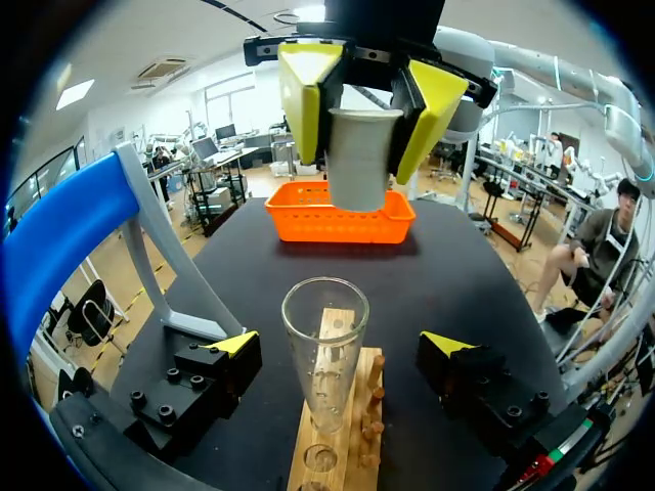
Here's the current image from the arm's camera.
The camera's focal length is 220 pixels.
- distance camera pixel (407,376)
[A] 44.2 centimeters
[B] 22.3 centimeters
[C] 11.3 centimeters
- [B] 22.3 centimeters
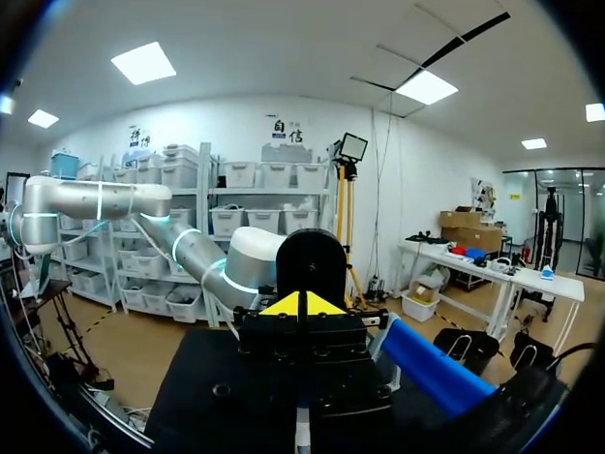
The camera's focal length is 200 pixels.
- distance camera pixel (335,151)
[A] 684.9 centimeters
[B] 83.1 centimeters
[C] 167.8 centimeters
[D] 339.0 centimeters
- [C] 167.8 centimeters
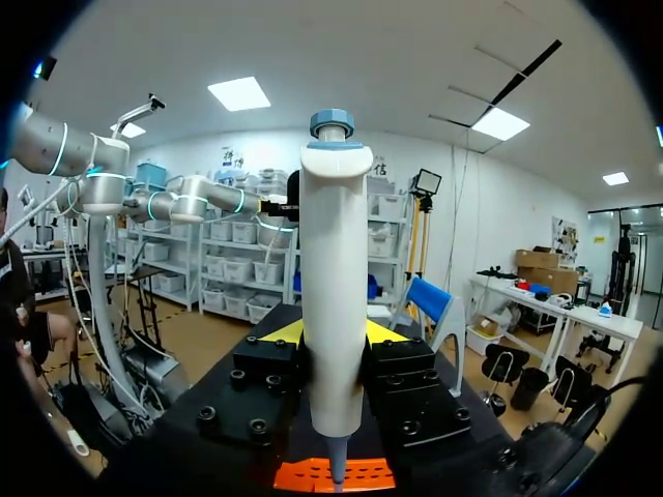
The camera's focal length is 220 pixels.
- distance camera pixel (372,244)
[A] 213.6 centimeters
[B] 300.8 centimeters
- [A] 213.6 centimeters
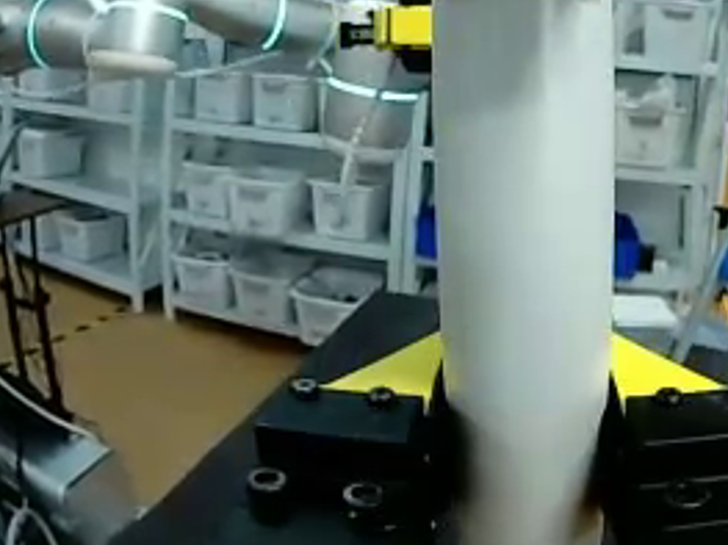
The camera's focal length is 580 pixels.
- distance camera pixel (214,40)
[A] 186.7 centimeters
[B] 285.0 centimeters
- [B] 285.0 centimeters
